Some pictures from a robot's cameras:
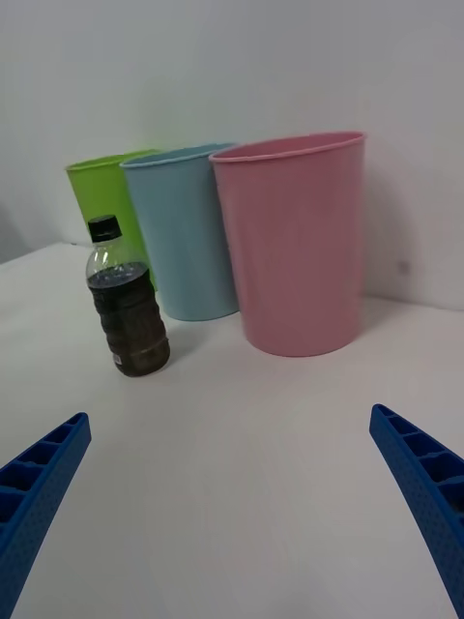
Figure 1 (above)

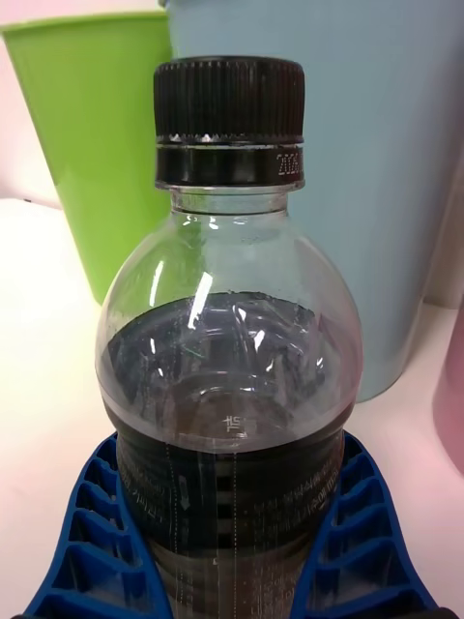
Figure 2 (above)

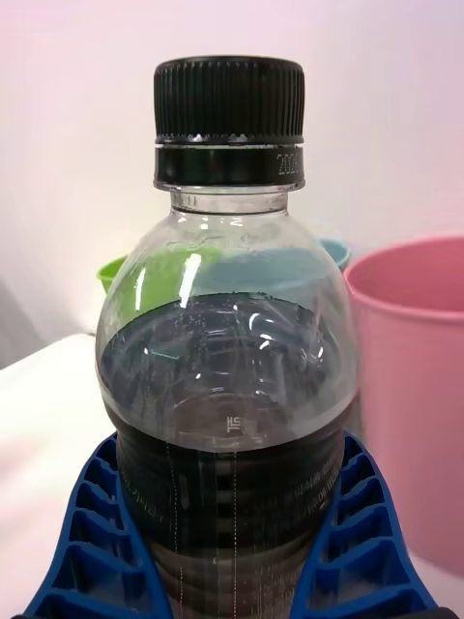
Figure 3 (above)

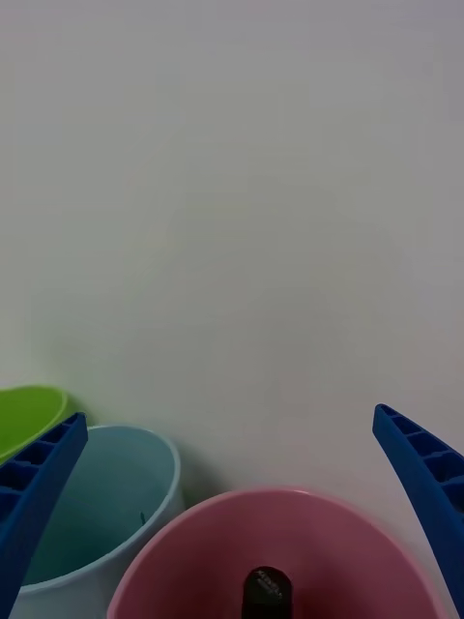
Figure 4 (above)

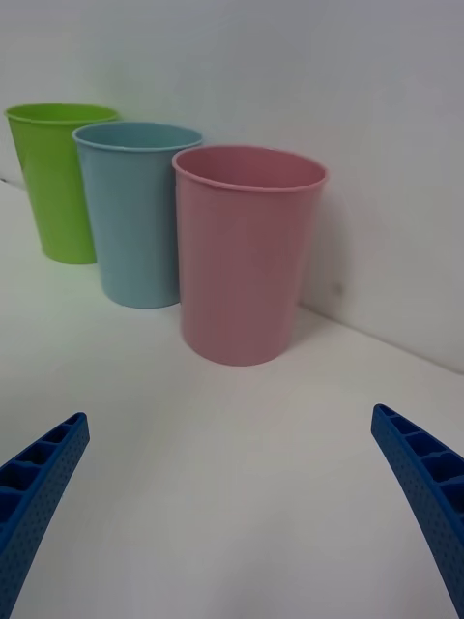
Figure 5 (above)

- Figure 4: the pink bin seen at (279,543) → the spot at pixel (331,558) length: 36 millimeters
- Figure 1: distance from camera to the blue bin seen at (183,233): 488 millimeters
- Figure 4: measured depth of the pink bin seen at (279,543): 266 millimeters
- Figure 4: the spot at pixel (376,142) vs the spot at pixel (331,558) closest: The spot at pixel (376,142)
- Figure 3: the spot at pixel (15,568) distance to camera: 377 millimeters
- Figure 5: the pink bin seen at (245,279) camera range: 399 millimeters
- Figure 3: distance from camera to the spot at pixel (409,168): 356 millimeters
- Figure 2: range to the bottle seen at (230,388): 80 millimeters
